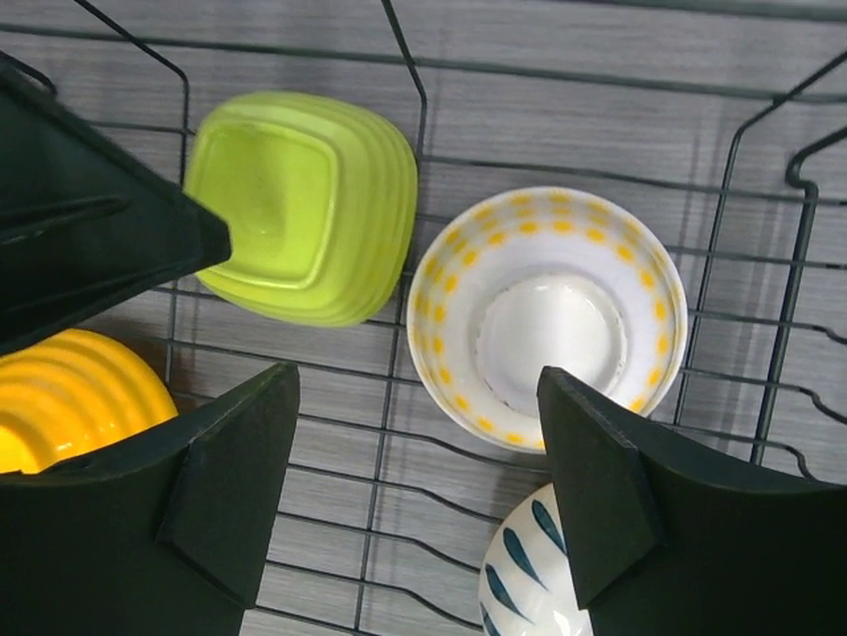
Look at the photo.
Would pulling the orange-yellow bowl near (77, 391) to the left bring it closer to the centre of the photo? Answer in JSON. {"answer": "no"}
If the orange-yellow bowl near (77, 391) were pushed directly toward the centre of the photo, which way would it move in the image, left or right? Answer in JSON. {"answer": "right"}
